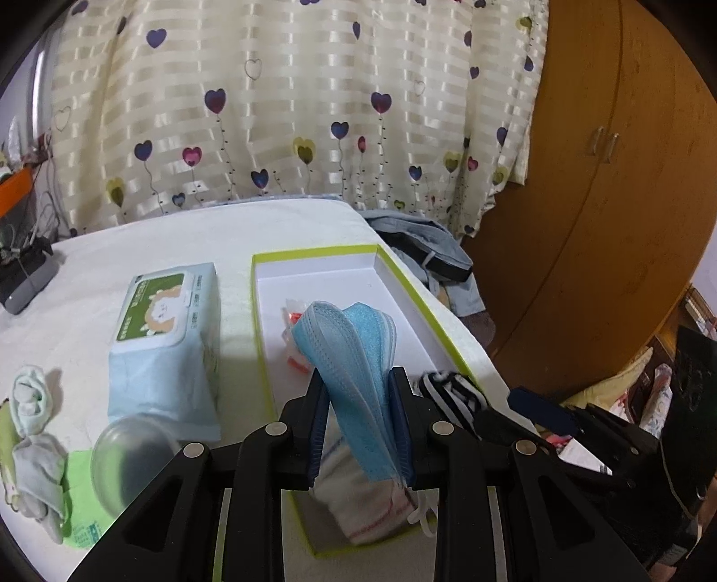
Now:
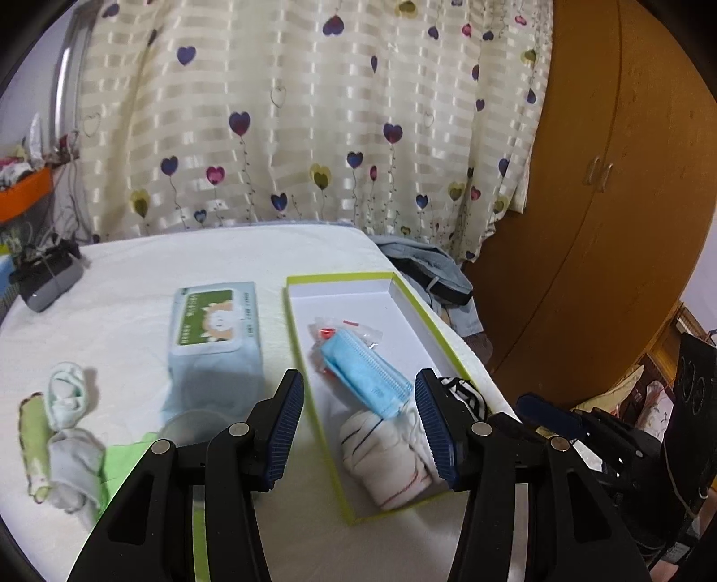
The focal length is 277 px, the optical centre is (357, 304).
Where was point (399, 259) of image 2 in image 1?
[392, 233]
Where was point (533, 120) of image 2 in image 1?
[532, 87]
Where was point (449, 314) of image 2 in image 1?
[448, 292]
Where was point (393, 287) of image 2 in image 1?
[378, 262]
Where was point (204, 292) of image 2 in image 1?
[155, 278]
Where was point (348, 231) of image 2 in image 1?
[332, 204]
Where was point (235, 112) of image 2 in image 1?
[211, 90]
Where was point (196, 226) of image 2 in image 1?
[174, 210]
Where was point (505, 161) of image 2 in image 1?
[503, 130]
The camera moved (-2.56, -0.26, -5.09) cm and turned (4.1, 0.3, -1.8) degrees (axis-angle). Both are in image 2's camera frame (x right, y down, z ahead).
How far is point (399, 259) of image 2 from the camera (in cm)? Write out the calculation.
Same point in image 1: (392, 233)
Lens distortion: small
Without the rotation = (392, 233) rotated by (-4.1, -0.3, 1.8) degrees = (392, 255)
Parallax in x = 392 − 399 = -7 px, too small to triangulate
Estimated depth ≈ 71.5 cm
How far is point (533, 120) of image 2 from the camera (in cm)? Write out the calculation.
Same point in image 1: (532, 87)
Lens distortion: too large to triangulate
Estimated depth ≈ 63.2 cm
